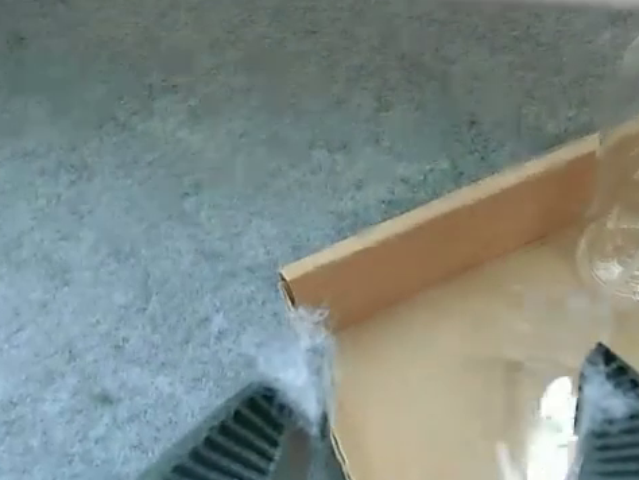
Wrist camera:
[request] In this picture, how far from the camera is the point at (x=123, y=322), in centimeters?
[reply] 24.1cm.
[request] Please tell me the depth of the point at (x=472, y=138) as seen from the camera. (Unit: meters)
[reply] 0.261m.
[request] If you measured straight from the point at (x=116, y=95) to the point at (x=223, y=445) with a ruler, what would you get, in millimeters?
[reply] 261mm.
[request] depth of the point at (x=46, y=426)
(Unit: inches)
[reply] 8.7in.
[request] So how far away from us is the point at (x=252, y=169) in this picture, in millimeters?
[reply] 275mm.
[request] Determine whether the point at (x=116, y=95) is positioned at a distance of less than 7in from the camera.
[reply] No.
